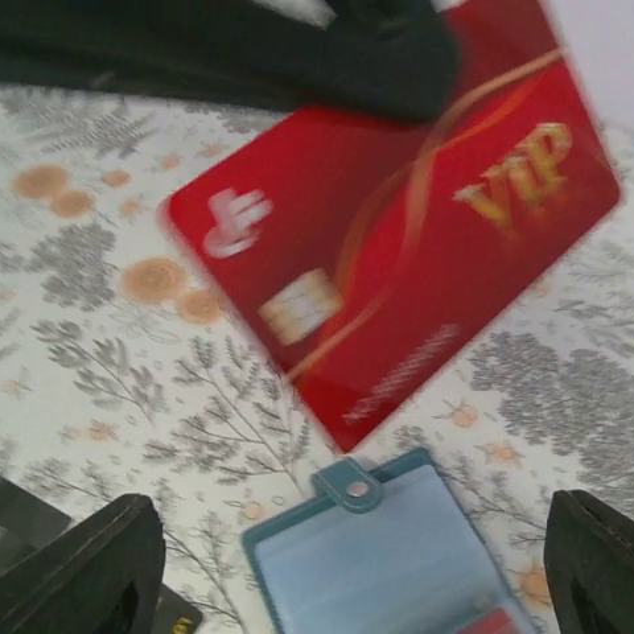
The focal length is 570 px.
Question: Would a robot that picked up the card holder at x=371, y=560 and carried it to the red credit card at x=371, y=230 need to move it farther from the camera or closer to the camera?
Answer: Closer.

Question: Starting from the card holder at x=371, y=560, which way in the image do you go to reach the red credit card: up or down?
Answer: Up.

